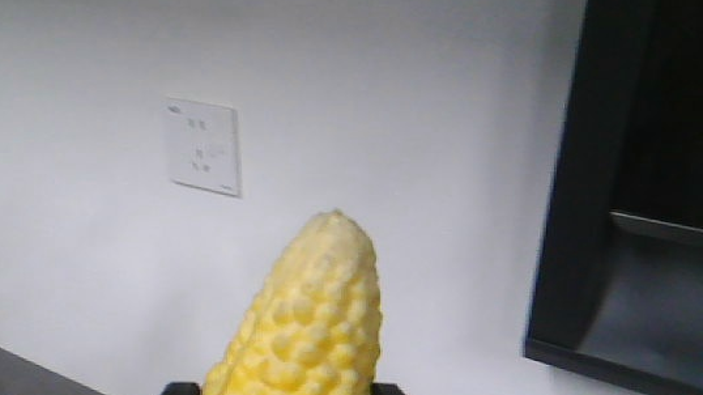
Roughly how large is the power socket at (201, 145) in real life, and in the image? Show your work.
Real size ≈ 8.9 cm
Endpoints: (199, 102), (203, 188)
Size in pixels = √((203 − 199)² + (188 − 102)²) = 86 px
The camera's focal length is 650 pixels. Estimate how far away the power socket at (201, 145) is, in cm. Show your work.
Distance = focal length × real size ÷ size in pixels = 650 × 8.9 ÷ 86 = 67.3 cm
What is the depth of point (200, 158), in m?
0.664
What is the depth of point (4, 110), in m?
0.796
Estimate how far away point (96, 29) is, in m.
0.667
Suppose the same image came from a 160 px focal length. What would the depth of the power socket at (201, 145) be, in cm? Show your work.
Distance = focal length × real size ÷ size in pixels = 160 × 8.9 ÷ 86 = 16.6 cm
